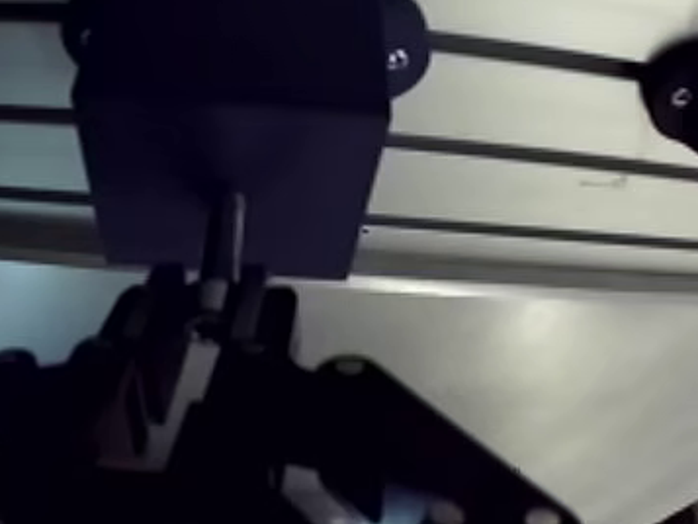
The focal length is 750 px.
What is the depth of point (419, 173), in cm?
29.6
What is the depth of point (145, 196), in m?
0.191
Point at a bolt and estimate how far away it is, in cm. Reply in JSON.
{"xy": [542, 519], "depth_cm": 9.1}
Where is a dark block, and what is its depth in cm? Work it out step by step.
Location: (233, 104)
Opposite edges: (73, 89), (387, 110)
Apparent size = √((387 - 73)² + (110 - 89)²) = 315 px
Actual size ≈ 7.3 cm
Depth = focal length · actual size / apparent size = 750 · 7.3 / 315 = 17.4 cm
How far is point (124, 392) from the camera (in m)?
0.122
